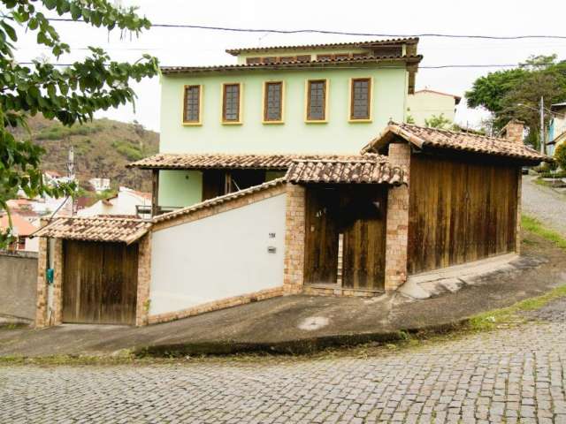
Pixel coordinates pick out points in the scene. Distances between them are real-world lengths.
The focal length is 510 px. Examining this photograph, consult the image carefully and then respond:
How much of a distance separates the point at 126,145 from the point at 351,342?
62116 millimetres

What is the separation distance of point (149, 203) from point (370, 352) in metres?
22.4

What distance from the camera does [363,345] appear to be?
799 centimetres

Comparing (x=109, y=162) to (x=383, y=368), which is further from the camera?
(x=109, y=162)

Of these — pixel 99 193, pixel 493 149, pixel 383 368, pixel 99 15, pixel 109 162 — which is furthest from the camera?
pixel 109 162

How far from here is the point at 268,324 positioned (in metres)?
9.05

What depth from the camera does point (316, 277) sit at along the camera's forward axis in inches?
433

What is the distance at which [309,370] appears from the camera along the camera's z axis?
22.8 feet

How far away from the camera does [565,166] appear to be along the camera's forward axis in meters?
29.1

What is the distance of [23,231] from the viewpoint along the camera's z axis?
27.8 meters

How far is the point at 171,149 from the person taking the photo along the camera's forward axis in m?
18.6

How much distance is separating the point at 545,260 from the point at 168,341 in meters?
9.26

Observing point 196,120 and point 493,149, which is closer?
point 493,149

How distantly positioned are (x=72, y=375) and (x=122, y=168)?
55385 mm

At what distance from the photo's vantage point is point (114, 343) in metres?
10.7

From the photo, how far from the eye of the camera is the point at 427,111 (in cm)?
4272

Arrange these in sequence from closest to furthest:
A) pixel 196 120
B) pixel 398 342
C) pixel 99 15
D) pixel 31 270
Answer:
pixel 99 15, pixel 398 342, pixel 31 270, pixel 196 120

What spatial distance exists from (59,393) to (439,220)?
782 cm

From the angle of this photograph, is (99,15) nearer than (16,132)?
Yes

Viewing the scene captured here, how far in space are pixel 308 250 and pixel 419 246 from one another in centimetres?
230

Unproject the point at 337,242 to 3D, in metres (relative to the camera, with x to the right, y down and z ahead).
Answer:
(1.16, 0.65, 11.00)

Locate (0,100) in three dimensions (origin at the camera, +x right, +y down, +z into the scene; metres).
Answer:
(-2.26, -0.89, 4.12)

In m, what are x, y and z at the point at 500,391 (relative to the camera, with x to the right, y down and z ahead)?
(2.20, 1.81, 5.18)
